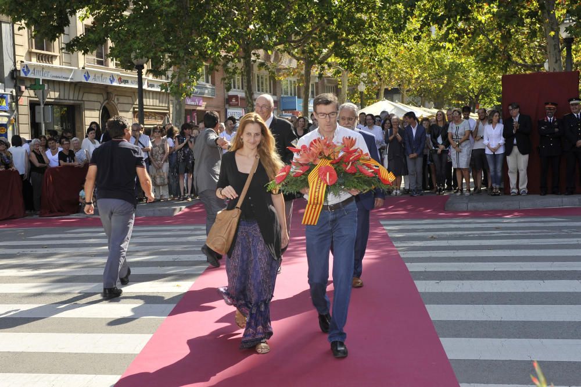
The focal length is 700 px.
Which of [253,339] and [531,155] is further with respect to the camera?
[531,155]

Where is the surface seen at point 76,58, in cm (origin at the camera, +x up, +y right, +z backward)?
(587, -933, -3059)

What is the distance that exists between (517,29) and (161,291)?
20821 millimetres

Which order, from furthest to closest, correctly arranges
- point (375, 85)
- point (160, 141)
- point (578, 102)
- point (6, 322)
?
point (375, 85) → point (160, 141) → point (578, 102) → point (6, 322)

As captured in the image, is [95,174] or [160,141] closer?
[95,174]

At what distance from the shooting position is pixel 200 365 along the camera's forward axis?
5332 millimetres

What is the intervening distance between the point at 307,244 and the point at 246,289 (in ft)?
2.26

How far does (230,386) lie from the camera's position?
4.85m

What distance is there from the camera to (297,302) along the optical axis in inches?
285

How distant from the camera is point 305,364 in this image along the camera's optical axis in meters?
5.23

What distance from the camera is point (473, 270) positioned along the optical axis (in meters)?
8.41

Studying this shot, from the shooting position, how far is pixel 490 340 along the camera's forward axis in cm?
567

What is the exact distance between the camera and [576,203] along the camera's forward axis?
1512cm

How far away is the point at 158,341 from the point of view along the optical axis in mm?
6012

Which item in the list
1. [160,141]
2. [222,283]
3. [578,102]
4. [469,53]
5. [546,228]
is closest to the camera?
[222,283]

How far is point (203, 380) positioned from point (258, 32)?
2025cm

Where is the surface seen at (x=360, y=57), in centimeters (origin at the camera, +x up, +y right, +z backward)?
(667, 344, -3447)

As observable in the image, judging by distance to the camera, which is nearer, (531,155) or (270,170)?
(270,170)

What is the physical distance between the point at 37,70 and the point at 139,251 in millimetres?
19657

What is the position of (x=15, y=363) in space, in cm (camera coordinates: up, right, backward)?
(-134, -217, -553)

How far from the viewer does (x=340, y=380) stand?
15.9ft

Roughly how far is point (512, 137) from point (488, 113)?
1.60 meters

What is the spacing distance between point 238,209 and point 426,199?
12558 mm
